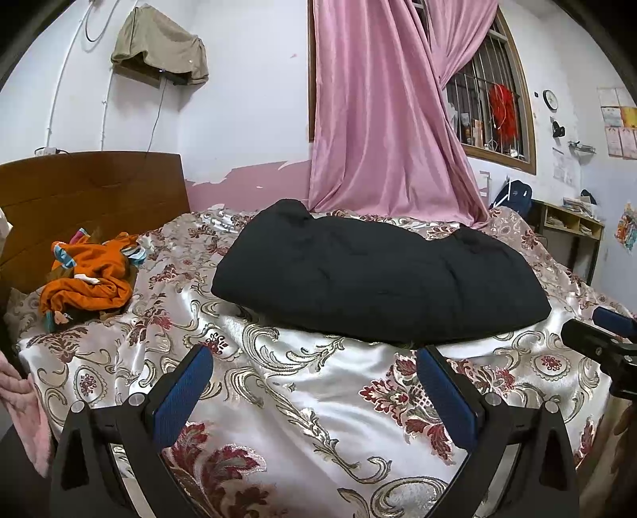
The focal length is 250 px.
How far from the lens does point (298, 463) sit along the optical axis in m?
0.138

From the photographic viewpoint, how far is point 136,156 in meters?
0.920

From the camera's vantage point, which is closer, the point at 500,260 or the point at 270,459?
the point at 270,459

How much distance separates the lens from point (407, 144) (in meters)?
1.208

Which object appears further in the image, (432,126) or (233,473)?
(432,126)

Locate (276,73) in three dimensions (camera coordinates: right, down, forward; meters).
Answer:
(-0.254, -1.338, 1.195)

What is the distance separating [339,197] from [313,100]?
658 mm

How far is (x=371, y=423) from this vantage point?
0.674 ft

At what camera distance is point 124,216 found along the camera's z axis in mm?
880

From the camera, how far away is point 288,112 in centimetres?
129.3

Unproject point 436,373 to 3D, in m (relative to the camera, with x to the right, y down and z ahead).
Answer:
(0.048, 0.038, 0.082)

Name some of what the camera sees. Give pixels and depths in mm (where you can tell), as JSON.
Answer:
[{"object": "bed", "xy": [319, 399], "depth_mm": 231}, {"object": "wooden headboard", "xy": [88, 191]}, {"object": "pink curtain", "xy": [382, 120], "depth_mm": 1198}]

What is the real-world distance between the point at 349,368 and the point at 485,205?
173.8 centimetres

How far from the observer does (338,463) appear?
0.167 meters

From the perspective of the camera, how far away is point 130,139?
905 mm

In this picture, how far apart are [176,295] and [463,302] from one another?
16.32 inches

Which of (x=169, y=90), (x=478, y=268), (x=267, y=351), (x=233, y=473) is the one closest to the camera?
(x=233, y=473)

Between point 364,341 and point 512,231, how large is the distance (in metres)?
1.295
